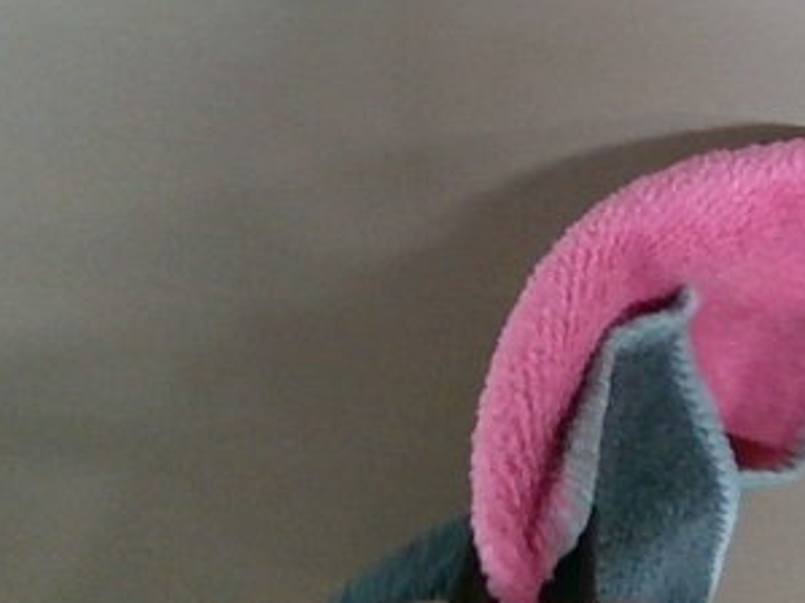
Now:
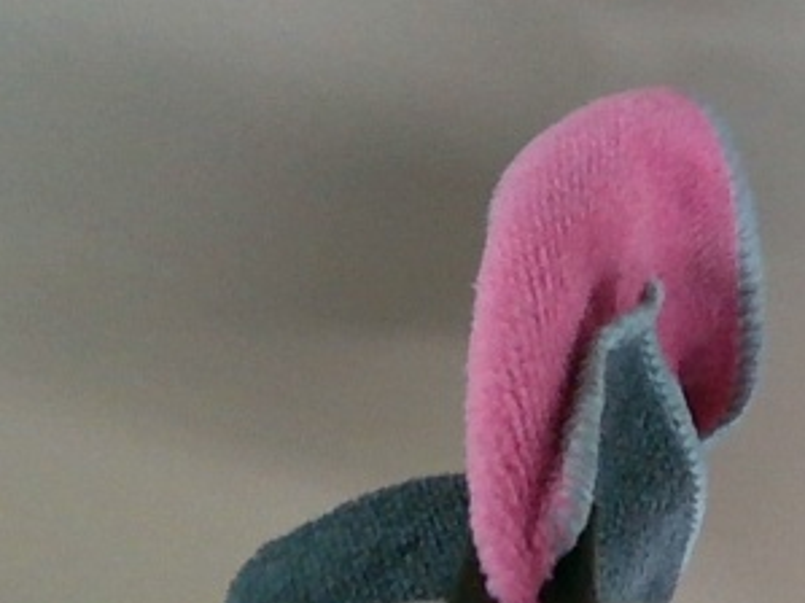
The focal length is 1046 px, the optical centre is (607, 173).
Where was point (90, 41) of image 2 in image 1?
out of view
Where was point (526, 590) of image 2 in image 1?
on the gripper
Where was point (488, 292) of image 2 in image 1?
moved
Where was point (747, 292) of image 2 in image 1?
moved
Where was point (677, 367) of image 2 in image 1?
moved
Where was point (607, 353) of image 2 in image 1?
moved
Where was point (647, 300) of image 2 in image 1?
moved
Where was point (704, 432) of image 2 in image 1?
moved
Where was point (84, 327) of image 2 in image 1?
out of view
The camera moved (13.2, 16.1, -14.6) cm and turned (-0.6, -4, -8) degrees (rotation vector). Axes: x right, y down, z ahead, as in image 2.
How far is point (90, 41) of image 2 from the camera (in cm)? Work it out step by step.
Same point in image 1: out of view, so can't triangulate
Estimated depth ≈ 37.9 cm
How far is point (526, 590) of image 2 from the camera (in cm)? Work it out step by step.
Same point in image 1: it moves with the camera, so can't triangulate
Estimated depth ≈ 13.0 cm
